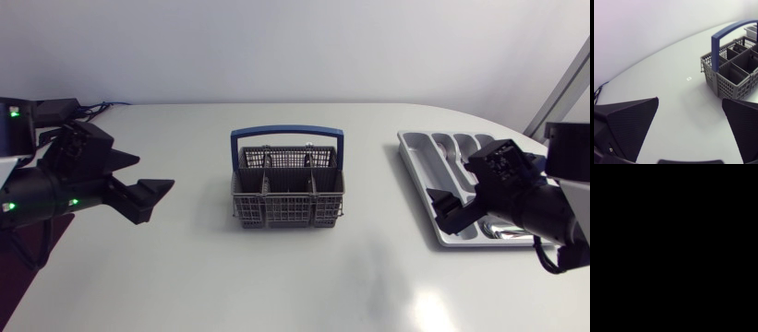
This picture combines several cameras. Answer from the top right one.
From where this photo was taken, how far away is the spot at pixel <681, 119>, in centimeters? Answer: Around 31.1 cm.
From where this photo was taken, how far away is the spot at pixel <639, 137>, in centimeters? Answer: Around 7.2 cm.
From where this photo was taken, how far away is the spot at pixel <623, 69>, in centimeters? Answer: Around 67.3 cm.
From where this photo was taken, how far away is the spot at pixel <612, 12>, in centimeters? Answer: Around 42.1 cm.
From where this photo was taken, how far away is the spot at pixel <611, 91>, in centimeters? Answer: Around 56.7 cm.
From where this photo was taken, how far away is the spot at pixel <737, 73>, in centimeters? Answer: Around 24.9 cm.
